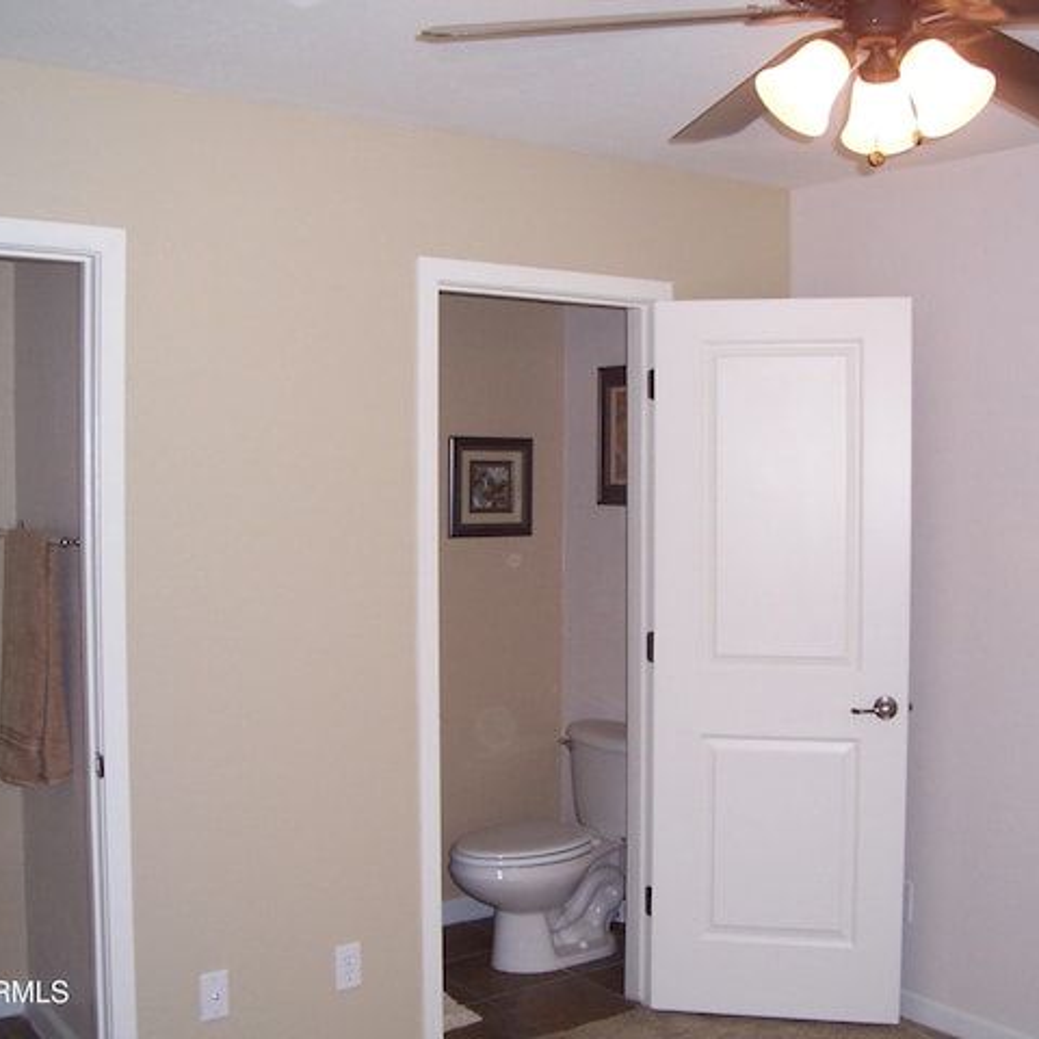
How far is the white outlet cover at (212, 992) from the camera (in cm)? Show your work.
Endpoints: (213, 971), (214, 1020)
Real span ≈ 11.2 cm
Span in the image = √((214 - 213)² + (1020 - 971)²) = 49 px
Focal length ≈ 1240 px
Distance from the camera = focal length × real span / span in the image = 1240 × 11.2 / 49 = 283.4 cm
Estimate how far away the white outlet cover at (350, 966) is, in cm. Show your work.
Endpoints: (347, 942), (348, 990)
Real span ≈ 11.6 cm
Span in the image = √((348 - 347)² + (990 - 942)²) = 48 px
Distance from the camera = focal length × real span / span in the image = 1240 × 11.6 / 48 = 299.7 cm
